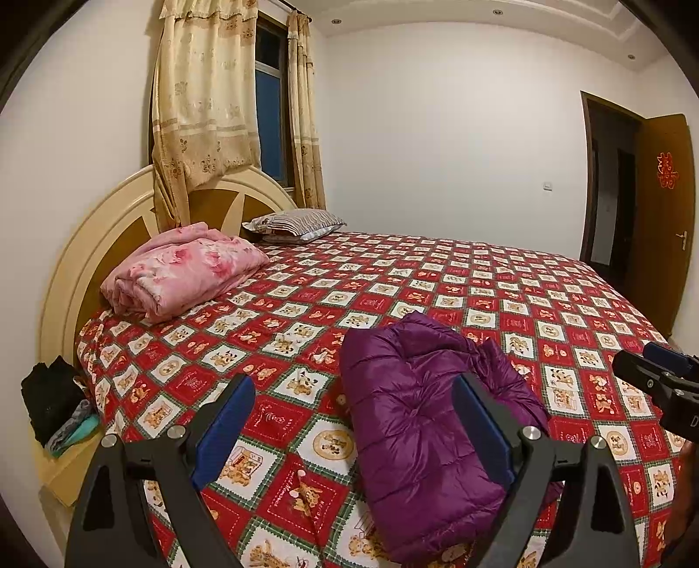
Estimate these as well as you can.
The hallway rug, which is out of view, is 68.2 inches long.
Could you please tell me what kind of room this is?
It is a bedroom.
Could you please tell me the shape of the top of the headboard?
The top of the headboard is a rounded arch.
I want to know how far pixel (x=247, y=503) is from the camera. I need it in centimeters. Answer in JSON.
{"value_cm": 22.0}
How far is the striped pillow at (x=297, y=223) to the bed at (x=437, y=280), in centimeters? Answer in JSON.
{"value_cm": 84.5}
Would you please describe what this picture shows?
Black gripper arms with blue pads reach toward a bed with a red and white checked cover, on which lie a puffy purple item, a pink floral quilt and pillows, with an open brown door in the background.
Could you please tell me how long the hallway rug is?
68.2 inches
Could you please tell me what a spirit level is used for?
A spirit level is used to check whether a surface is perfectly horizontal or vertical.
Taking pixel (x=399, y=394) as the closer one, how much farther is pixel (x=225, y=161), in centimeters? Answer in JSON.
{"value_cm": 85.7}
